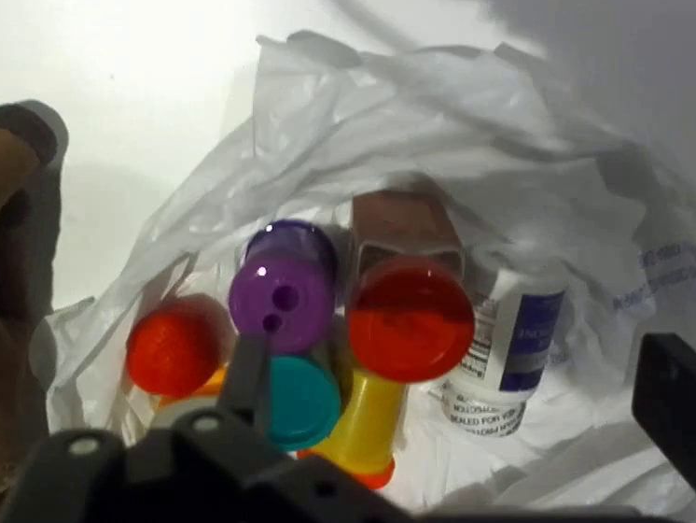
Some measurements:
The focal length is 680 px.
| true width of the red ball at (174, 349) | 47 mm. |
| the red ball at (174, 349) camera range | 317 mm. |
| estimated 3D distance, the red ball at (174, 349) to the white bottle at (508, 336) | 151 mm. |
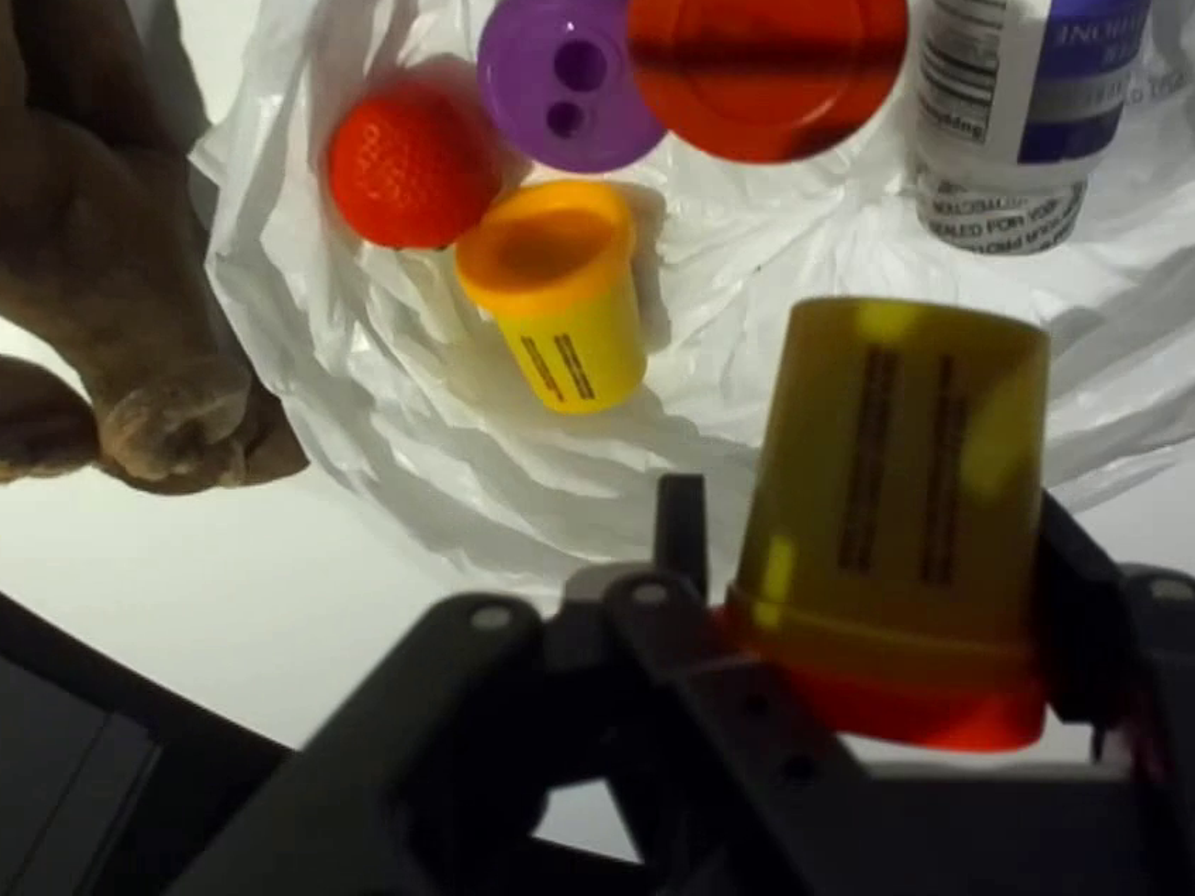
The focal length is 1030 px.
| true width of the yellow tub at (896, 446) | 40 mm. |
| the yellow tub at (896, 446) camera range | 139 mm. |
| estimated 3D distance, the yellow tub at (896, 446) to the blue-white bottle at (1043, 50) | 120 mm. |
